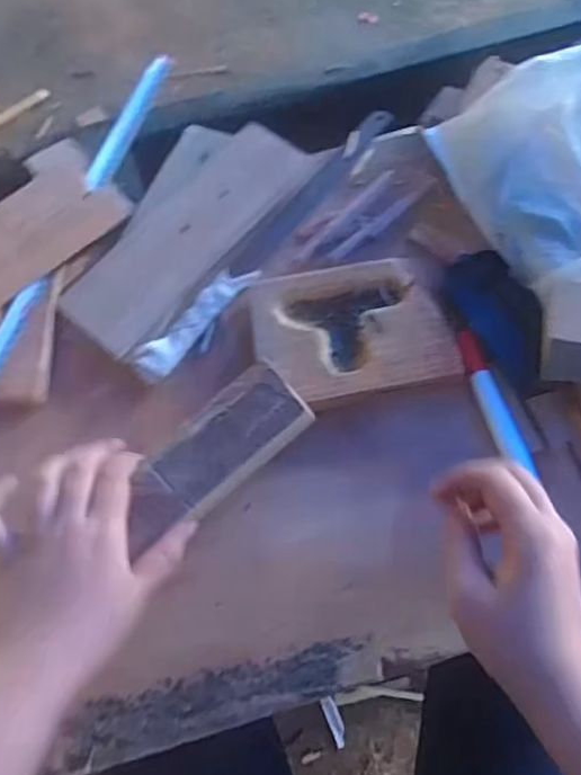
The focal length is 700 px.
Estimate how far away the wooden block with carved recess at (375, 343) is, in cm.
51.0
